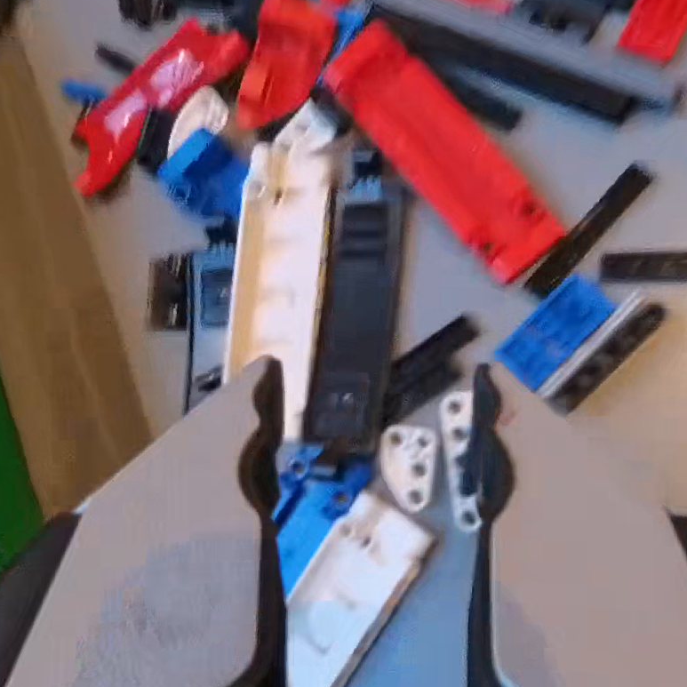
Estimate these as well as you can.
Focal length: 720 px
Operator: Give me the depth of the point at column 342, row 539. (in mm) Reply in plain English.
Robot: 205 millimetres or so.
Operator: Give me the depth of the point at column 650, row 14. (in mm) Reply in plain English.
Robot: 216 millimetres or so.
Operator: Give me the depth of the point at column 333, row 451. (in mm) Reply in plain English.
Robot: 210 millimetres or so.
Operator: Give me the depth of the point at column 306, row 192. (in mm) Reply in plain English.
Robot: 231 millimetres or so.
